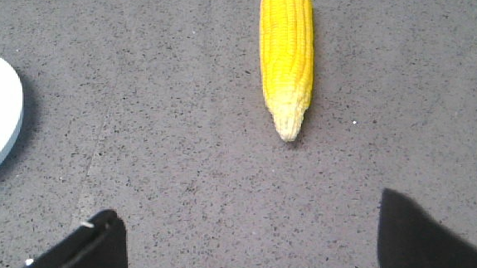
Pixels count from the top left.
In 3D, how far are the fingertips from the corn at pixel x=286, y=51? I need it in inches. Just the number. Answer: 9.9
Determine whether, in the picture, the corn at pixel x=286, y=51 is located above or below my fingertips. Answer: above
